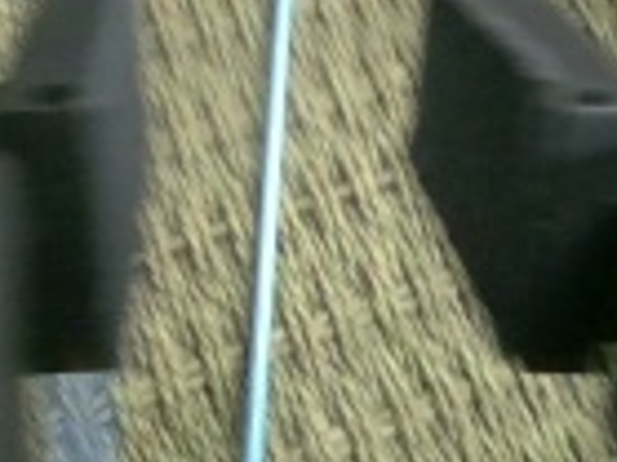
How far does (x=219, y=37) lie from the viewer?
8.80 inches

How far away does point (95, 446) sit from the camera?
7.58 inches

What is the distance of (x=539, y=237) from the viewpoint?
89mm

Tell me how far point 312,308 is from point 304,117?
0.146ft

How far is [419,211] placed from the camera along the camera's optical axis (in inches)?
8.93

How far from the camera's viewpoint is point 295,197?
0.716 feet

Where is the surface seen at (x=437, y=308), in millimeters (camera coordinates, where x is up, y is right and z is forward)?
(-17, 28, 222)

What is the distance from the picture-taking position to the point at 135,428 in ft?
0.642

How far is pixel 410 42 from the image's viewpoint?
0.240 meters

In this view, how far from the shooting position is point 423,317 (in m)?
0.220

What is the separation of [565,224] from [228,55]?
14.7cm

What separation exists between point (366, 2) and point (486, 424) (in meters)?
0.103

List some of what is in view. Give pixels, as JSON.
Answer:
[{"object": "blue wire hanger", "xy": [268, 259]}]

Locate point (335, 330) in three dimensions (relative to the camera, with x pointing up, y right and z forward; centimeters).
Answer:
(-2.1, 0.5, 21.3)
